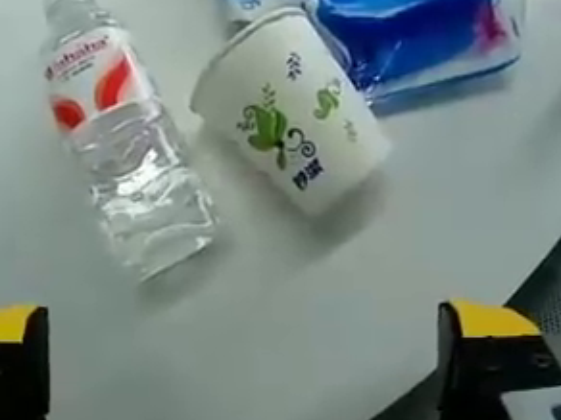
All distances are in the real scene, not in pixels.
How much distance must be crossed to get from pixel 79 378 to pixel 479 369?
19.3cm

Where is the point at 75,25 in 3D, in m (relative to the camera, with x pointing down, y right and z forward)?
(-0.091, -0.105, 0.173)

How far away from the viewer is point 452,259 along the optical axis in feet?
0.71

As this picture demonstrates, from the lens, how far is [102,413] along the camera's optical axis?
18.4 cm

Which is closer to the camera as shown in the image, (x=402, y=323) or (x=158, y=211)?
(x=158, y=211)

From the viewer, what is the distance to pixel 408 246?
0.713 ft

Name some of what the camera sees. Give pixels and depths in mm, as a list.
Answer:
- blue bag (414, 6): 199 mm
- bottle (121, 156): 166 mm
- cup (292, 127): 166 mm

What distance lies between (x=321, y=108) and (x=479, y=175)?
0.418ft

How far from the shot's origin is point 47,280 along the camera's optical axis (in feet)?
0.64

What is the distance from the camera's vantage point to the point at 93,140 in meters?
0.16

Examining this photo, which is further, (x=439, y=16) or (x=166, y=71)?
(x=166, y=71)

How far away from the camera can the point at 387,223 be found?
219 millimetres

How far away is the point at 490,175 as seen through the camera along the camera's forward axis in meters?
0.23

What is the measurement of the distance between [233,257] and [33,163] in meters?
0.13

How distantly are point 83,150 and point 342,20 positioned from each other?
149mm

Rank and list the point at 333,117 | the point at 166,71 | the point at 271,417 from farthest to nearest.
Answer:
1. the point at 166,71
2. the point at 271,417
3. the point at 333,117

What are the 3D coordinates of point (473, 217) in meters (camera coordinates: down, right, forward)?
(0.009, 0.115, 0.224)

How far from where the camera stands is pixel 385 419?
195 millimetres
